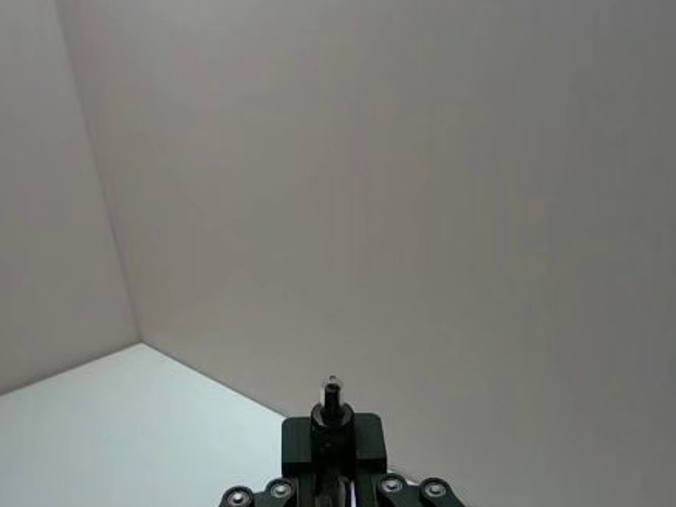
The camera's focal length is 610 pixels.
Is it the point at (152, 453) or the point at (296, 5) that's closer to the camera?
point at (296, 5)
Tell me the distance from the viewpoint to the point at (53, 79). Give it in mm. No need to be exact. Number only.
817
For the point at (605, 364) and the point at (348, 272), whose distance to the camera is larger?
point at (348, 272)
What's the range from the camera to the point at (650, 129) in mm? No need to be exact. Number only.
307
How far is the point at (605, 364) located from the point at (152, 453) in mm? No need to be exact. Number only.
472
